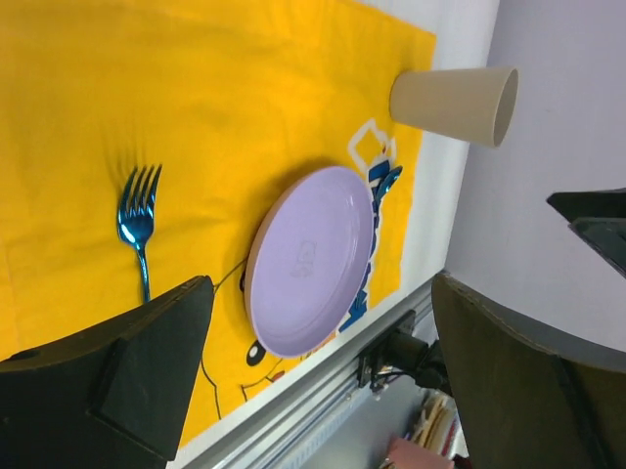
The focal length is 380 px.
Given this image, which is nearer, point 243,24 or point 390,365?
point 243,24

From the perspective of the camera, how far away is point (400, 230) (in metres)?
0.592

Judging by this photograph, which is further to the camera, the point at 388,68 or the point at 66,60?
the point at 388,68

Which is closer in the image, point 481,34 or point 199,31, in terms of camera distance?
point 199,31

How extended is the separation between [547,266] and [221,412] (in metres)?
0.720

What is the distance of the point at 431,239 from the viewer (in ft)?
2.430

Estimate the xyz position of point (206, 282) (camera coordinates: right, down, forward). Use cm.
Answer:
(-4.2, 1.8, 14.6)

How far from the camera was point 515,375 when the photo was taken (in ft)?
0.275

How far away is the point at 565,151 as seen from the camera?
724mm

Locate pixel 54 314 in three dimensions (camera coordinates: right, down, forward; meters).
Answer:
(-0.152, 0.045, 0.217)

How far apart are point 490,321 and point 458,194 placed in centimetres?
75.5

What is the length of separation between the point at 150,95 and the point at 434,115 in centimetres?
31.5

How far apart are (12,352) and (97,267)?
0.197 feet

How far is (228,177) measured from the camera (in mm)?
292

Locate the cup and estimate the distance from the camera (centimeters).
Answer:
(455, 104), 41.0 centimeters

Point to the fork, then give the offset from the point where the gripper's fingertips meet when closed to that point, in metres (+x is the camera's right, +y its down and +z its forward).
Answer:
(137, 221), offset (-0.116, -0.028, 0.093)

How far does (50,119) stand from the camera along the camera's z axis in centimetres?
19.0

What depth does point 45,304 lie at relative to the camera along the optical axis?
0.212m

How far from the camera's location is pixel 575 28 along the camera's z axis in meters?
0.675

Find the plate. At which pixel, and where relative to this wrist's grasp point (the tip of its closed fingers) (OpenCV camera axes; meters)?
(311, 259), offset (-0.008, 0.007, 0.263)
